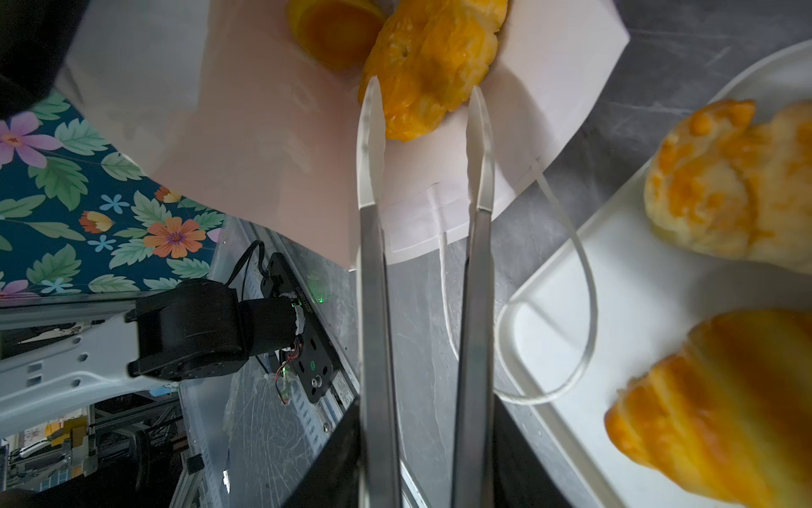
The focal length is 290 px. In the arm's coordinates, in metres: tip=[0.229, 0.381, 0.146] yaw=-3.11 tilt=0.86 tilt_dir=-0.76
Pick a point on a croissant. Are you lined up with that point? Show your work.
Croissant: pixel (728, 182)
Where the gripper would land, going straight down: (540, 340)
Gap right in the picture ≈ 0.088 m
Gap up in the picture ≈ 0.074 m
Picture right, in the arm's axes = (cos(yaw), sin(yaw)) = (cos(-3.11), sin(-3.11)) = (-1.000, -0.032)
Picture up, in the arm's axes = (-sin(yaw), cos(yaw)) = (0.032, -1.000)
Move = gap right × picture right + gap up × picture up = 0.088 × (-1.000, -0.032) + 0.074 × (0.032, -1.000) = (-0.086, -0.077) m
Target = tip + move = (0.229, 0.381) + (-0.086, -0.077) = (0.143, 0.304) m
Length of the move = √((-0.086)² + (-0.077)²) = 0.115 m
Lined up (within 0.02 m)? 0.115 ≥ 0.02, so no
